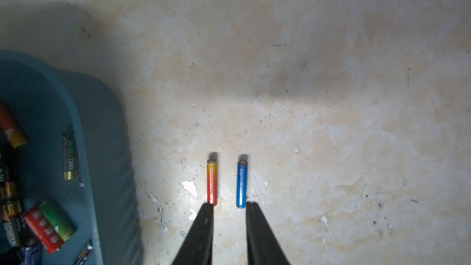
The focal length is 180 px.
Prompt: what sideways move puts the gripper in line with the orange battery at column 18, row 140? No need to be exact.
Response: left 200 mm

Prompt: Euclidean distance, fingertips → the dark blue battery at column 34, row 258? No need to be exact.
Response: 236 mm

Prompt: remaining TCP advance to the orange battery at column 18, row 140? No need to be exact.
Response: 81 mm

